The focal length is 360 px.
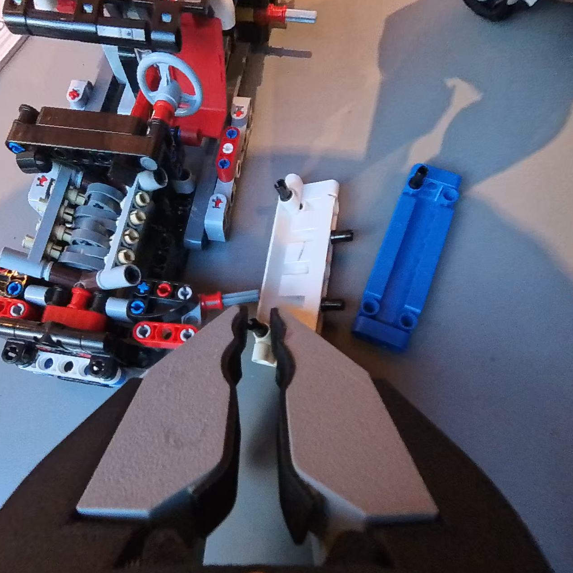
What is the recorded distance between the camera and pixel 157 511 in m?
0.057

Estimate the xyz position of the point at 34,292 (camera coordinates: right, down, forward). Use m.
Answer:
(-0.096, 0.003, 0.132)

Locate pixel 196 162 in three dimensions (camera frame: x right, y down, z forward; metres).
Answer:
(-0.044, -0.057, 0.183)

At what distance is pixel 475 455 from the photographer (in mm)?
141

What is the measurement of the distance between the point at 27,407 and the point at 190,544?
11.7cm

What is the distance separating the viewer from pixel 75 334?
118 mm

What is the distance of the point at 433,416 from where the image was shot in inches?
5.77

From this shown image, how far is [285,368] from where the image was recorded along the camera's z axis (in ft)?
0.340

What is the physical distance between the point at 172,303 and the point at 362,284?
0.278 ft

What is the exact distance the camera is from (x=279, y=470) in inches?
2.95

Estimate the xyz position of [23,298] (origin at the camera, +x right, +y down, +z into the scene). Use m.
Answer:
(-0.102, 0.006, 0.134)

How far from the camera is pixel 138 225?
5.54 inches

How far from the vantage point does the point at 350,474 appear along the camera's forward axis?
6.6cm

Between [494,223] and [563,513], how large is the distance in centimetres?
12.5

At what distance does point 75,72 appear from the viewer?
0.215 meters

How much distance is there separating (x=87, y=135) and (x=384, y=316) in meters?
0.131
